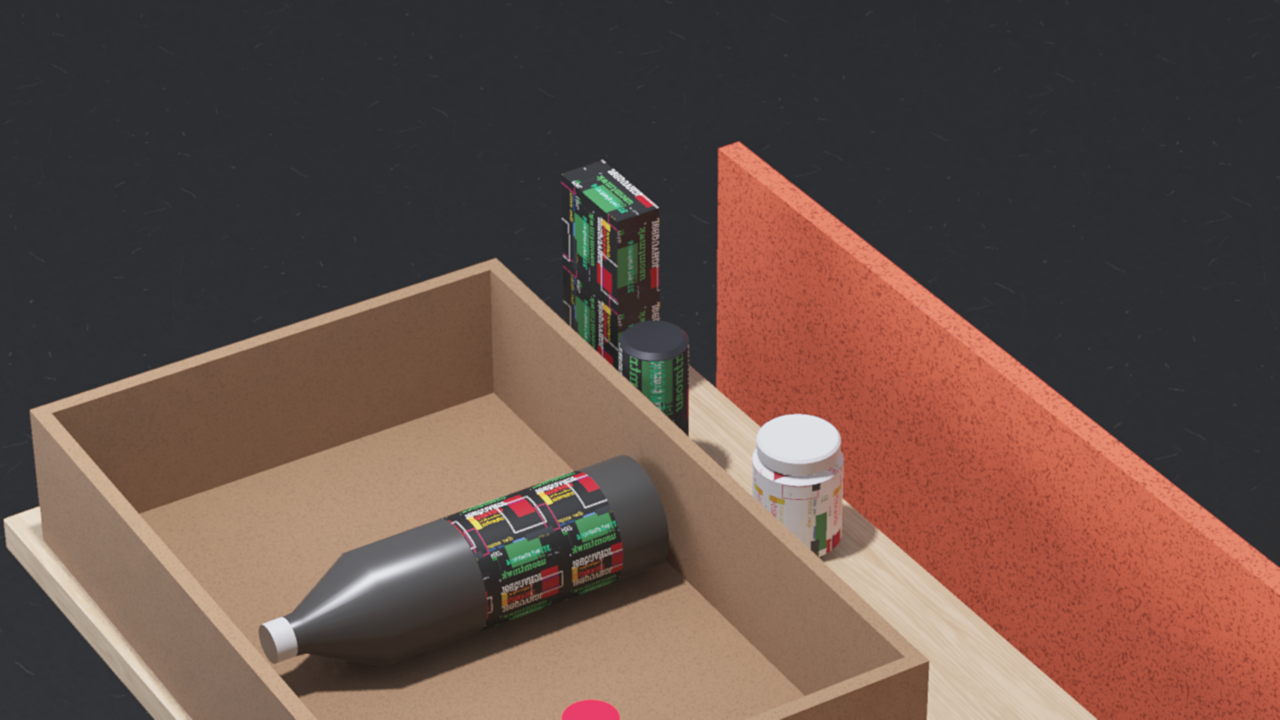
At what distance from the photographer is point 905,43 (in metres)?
5.180

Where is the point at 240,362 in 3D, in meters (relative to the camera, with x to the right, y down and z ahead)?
(-0.304, 0.002, 3.236)

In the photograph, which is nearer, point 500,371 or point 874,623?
point 874,623

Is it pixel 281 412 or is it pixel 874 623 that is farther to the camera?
pixel 281 412

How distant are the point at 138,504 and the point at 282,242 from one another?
157.9 centimetres

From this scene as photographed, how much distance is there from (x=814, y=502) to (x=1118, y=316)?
156.6cm

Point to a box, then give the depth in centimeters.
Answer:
(608, 257), 328.3 centimeters

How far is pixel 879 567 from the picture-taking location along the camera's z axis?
3201 millimetres

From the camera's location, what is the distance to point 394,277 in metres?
4.749

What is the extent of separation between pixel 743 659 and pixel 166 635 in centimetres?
42.0

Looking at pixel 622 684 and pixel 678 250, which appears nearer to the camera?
pixel 622 684

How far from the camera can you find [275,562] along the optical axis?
3204mm

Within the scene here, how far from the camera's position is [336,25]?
205.59 inches

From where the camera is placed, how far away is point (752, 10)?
5249 millimetres

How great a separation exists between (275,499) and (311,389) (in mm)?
90

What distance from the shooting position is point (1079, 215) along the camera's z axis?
191.03 inches

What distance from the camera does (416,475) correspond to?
3.296m

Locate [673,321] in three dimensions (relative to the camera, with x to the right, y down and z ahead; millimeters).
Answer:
(37, -42, 4673)
